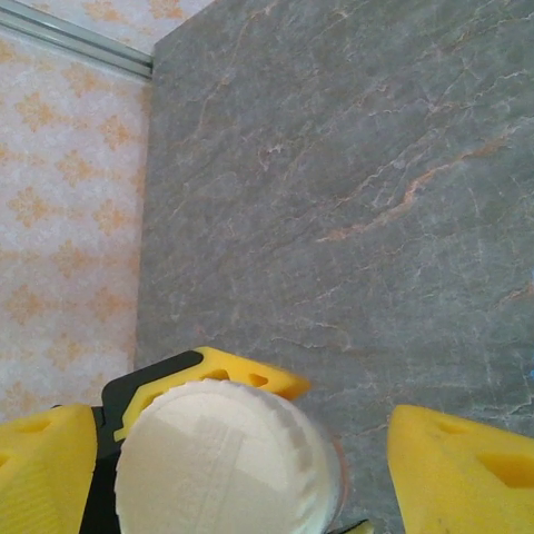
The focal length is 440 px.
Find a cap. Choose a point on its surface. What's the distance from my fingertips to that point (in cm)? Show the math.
Where the fingertips would meet: pixel (242, 426), depth ≈ 9.3 cm
Cap: pixel (225, 462), depth ≈ 9.3 cm
Forward = object depth - fingertip depth = 9.3 - 9.3 = 0.0 cm
Right of the fingertips ≈ -0.4 cm
Down from the fingertips ≈ 0.8 cm
Straight-line distance = sqrt(forward^2 + right^2 + down^2) = sqrt(0.0^2 + (-0.4)^2 + 0.8^2) = 0.9 cm
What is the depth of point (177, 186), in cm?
61.3
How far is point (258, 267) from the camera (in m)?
0.476
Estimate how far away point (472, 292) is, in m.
0.306
